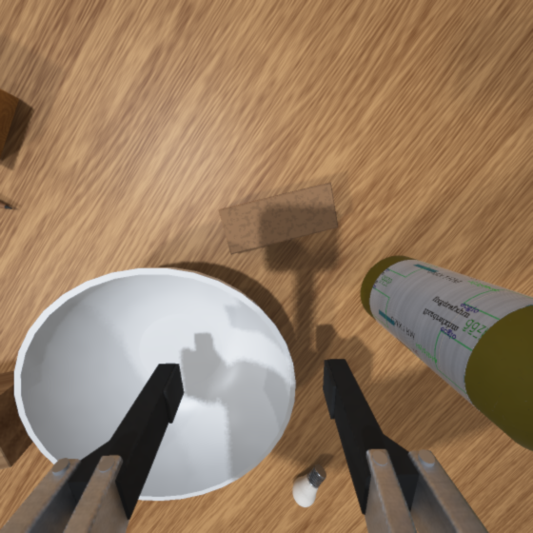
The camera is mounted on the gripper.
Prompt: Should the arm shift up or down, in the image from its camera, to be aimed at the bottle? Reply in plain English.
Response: Up, in the camera frame.

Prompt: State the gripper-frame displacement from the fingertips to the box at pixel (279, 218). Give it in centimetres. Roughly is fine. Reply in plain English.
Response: Head 2 cm to the right, 8 cm up and 4 cm forward.

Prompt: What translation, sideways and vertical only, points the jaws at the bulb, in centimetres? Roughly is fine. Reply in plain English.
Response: 4 cm to the right and 14 cm down, roughly.

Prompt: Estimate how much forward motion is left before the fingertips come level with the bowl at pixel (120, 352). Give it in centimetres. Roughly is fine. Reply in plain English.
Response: Approx. 4 cm.

